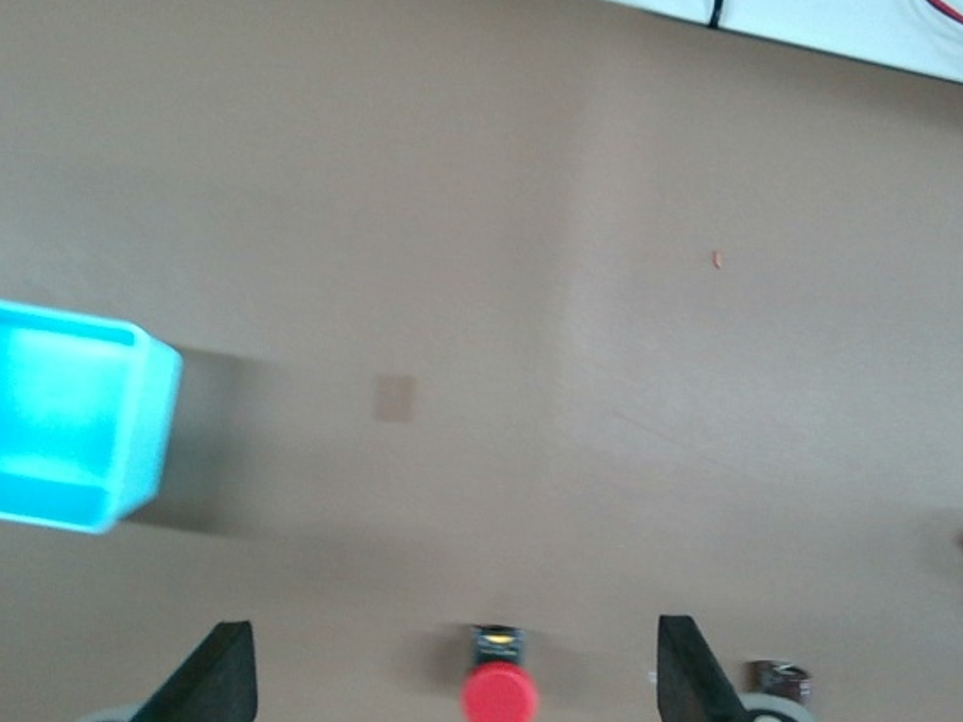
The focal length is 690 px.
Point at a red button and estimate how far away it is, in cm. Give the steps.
Pixel: (500, 691)
Edge pixels: (462, 699), (537, 699)
Size in pixels = 537 − 462 = 75 px
Physical size ≈ 3.9 cm
Depth = focal length × physical size / size in pixels = 690 × 3.9 / 75 = 35.9 cm
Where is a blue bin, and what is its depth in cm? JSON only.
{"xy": [52, 399], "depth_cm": 41.3}
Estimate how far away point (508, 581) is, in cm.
43.5
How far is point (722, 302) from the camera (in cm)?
45.4
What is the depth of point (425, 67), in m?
0.442
